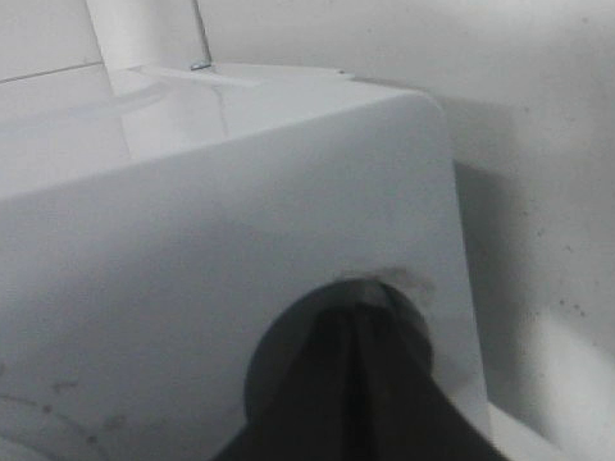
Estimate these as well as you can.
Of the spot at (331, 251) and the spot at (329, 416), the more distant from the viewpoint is the spot at (331, 251).
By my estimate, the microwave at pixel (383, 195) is 10.5cm from the camera.
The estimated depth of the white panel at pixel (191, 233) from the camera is 9.5cm.
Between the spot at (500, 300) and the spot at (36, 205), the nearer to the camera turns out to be the spot at (36, 205).
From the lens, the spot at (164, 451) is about 10.0cm away.
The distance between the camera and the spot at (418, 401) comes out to 8.6cm.
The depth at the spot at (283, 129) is 9.8cm.
